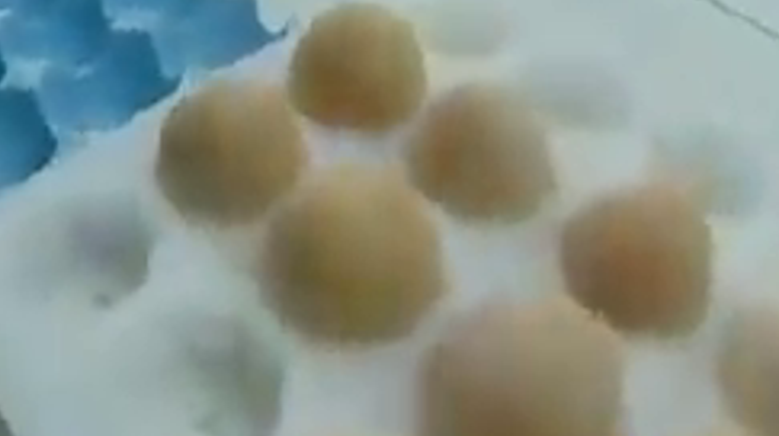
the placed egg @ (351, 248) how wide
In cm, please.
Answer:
4.3 centimetres
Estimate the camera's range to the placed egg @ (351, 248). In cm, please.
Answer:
15.6 centimetres
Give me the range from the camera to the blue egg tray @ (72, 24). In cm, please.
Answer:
26.1 centimetres
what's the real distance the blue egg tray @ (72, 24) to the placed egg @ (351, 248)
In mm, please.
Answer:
179 millimetres
